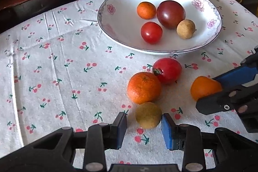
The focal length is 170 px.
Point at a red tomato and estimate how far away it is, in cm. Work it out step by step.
Pixel: (167, 70)
Endpoints: (159, 59), (176, 80)
Apparent size = sqrt((176 - 159)**2 + (80 - 59)**2) = 27 px
Physical size ~ 2.9 cm
Distance from the camera = focal length * physical size / apparent size = 170 * 2.9 / 27 = 18.3 cm
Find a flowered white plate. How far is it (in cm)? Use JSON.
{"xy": [118, 21], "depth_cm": 24.6}
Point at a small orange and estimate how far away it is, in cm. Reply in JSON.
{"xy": [204, 87], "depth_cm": 15.8}
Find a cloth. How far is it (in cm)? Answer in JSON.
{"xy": [28, 78], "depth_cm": 19.3}
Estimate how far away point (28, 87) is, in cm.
18.4
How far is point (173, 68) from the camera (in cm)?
17.9
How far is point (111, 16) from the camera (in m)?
0.245
